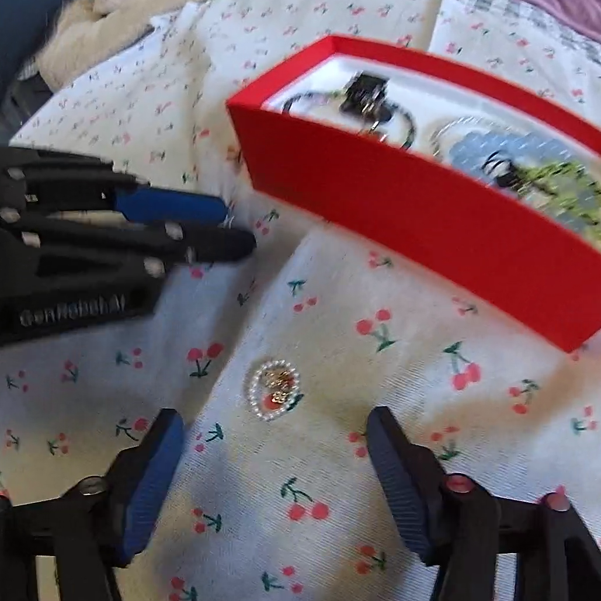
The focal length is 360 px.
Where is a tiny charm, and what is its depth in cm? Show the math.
Location: (275, 381)
Endpoints: (250, 404), (297, 372)
Span in the image = sqrt((297 - 250)^2 + (404 - 372)^2) = 57 px
True span: about 2.1 cm
Depth = focal length * true span / span in the image = 360 * 2.1 / 57 = 13.3 cm
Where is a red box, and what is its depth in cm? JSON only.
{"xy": [513, 257], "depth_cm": 10.3}
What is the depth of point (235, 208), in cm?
17.4
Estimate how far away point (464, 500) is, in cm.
6.6
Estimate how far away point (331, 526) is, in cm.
10.5
